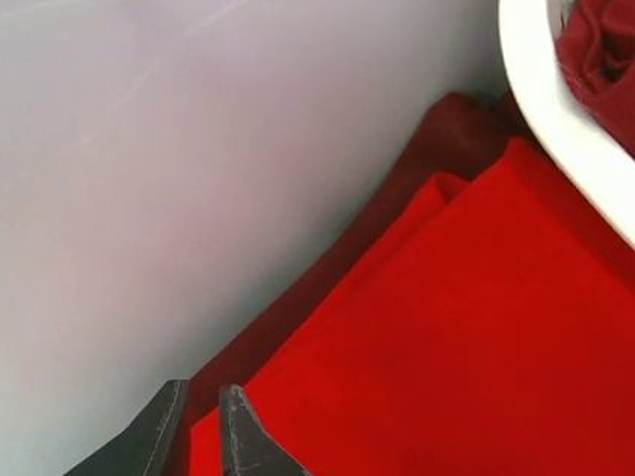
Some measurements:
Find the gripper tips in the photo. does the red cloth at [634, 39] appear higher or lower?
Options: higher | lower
higher
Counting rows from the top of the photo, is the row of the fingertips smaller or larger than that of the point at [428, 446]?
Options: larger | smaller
smaller
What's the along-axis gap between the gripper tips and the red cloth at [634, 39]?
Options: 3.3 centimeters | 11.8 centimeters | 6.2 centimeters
6.2 centimeters
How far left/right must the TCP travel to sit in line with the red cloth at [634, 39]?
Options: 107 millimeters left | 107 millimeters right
107 millimeters right
